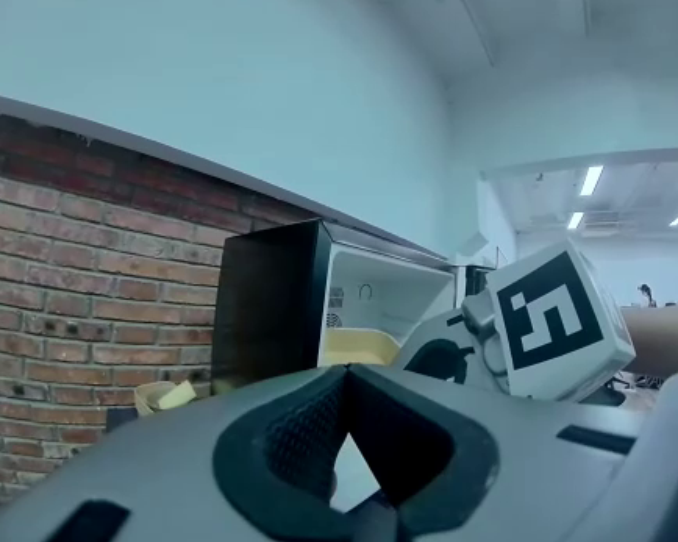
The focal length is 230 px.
**Question:** Range to the fridge at (x=266, y=305) in meters? A rough figure will do. Number only.
**Answer:** 0.31

**Question:** Pixel (x=302, y=47) and pixel (x=410, y=413): which of them is farther from the lens?
**Answer:** pixel (x=302, y=47)

**Question:** Distance to pixel (x=464, y=52) exceeds distance to pixel (x=294, y=263) by how much in meters? A rough figure will do. Number only.
**Answer:** 1.12

